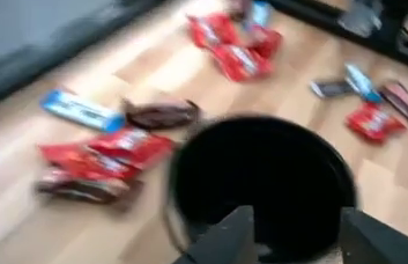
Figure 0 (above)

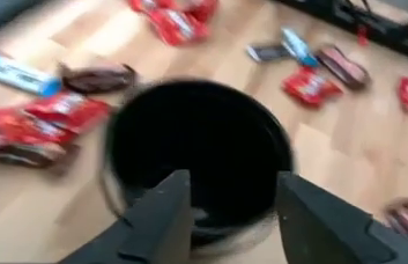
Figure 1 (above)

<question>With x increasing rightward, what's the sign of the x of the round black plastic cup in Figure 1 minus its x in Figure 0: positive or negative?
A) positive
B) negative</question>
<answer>B) negative</answer>
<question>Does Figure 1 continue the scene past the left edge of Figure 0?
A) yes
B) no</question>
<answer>B) no</answer>
